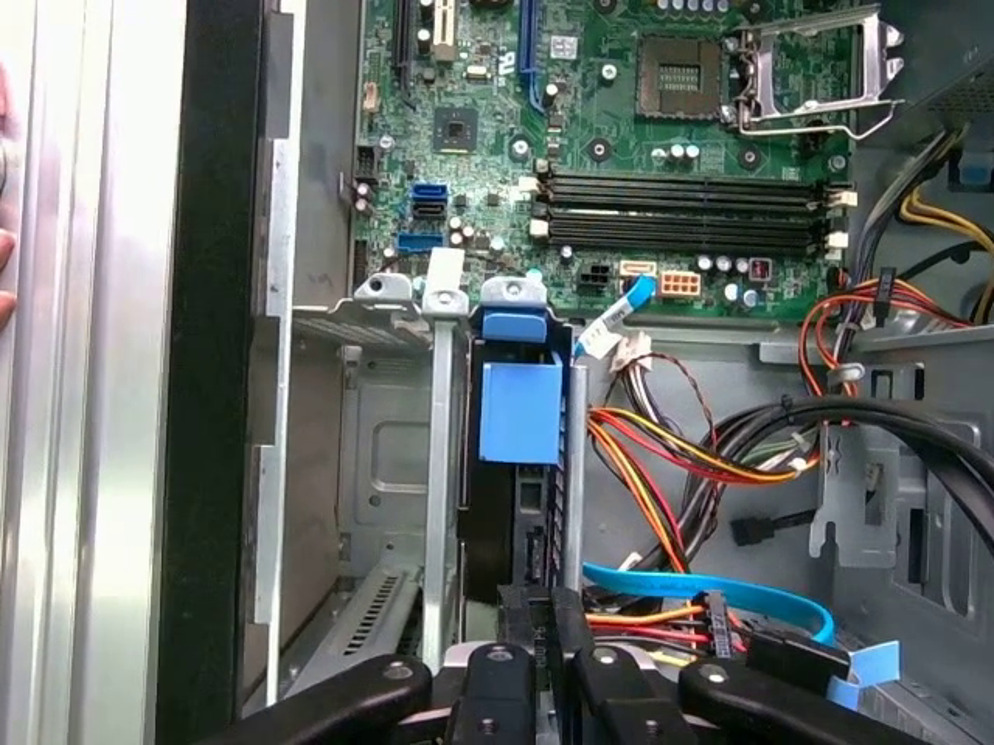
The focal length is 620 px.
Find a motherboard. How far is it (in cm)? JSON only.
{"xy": [553, 138], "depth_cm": 30.3}
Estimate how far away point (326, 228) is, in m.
0.271
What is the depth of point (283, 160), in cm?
15.3
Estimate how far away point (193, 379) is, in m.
0.146
